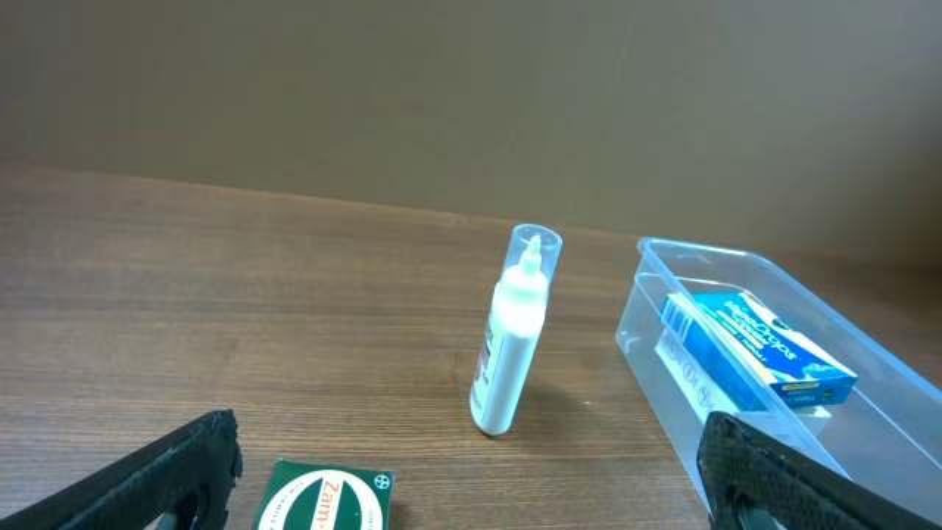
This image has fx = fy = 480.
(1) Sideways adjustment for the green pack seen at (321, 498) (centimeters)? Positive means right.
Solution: -7.1
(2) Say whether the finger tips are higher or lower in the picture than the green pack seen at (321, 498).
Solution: higher
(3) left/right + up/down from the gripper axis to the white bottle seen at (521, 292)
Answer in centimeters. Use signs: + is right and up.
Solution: [2.9, -6.2]
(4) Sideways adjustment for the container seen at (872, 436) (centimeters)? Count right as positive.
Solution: 26.4
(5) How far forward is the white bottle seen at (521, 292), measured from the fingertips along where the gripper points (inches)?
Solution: 6.7
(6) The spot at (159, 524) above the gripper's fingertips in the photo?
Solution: no
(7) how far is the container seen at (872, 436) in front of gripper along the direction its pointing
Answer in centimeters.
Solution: 16.0
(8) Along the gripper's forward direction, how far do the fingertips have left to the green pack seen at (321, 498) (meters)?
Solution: 0.084
